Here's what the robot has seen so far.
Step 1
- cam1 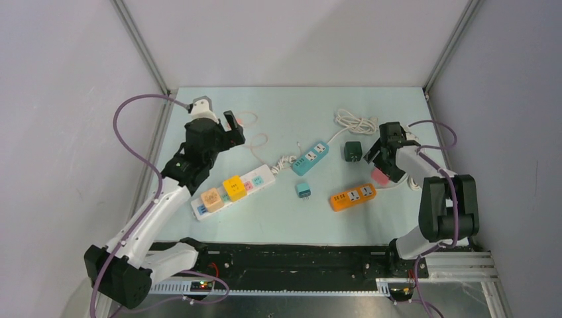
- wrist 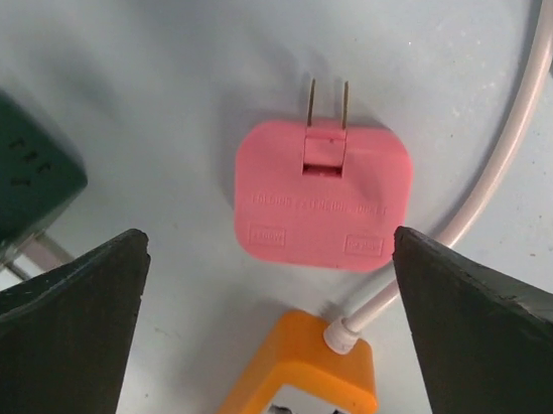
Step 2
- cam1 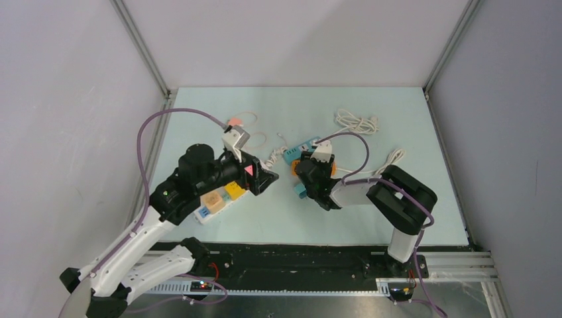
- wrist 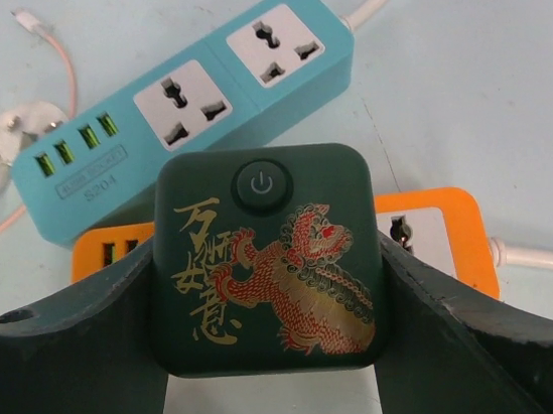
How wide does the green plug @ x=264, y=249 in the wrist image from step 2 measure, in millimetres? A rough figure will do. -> About 53 mm
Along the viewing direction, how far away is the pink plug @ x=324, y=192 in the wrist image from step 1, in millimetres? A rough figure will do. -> About 163 mm
